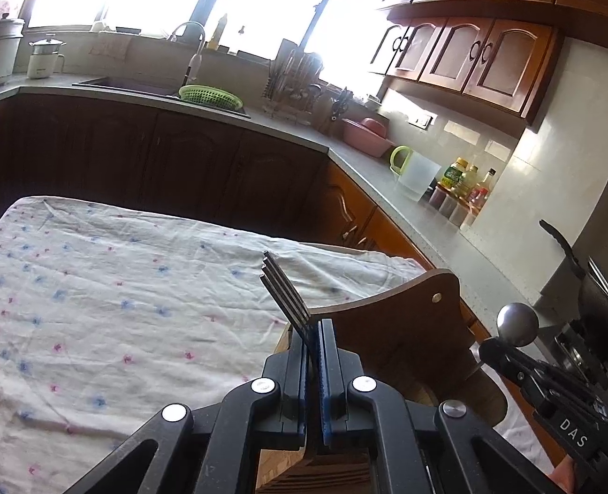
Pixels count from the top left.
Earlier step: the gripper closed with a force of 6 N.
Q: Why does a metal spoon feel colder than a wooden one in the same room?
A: Metal carries heat away from your hand faster than wood does.
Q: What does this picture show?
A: A gripper holds a thin metal utensil near a wooden holder in a kitchen, with a flowered cloth behind it.
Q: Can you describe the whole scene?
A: This is a kitchen with wooden cupboards and a long counter running along the windows and the right wall. A white cloth with small red and blue flowers covers a surface in the middle. In front, a dark gripper grips a metal utensil by a brown wooden holder.
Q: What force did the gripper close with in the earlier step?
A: 6 N
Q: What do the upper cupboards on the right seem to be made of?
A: Brown wood
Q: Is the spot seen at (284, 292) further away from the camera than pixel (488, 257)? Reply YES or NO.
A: NO
